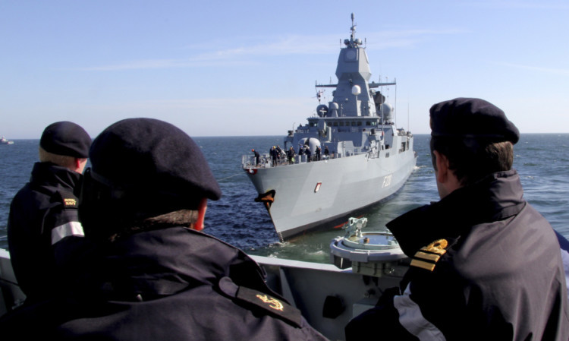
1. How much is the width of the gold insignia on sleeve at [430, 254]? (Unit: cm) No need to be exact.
Around 5 cm, I'd say.
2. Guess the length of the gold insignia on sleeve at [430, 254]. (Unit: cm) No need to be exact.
About 10 cm.
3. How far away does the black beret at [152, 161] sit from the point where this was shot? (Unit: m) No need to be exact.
It's roughly 1.23 m from the lens.
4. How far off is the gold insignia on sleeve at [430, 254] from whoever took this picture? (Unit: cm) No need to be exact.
Around 140 cm.
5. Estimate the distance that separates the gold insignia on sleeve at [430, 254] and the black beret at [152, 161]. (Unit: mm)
My estimate is 690 mm.
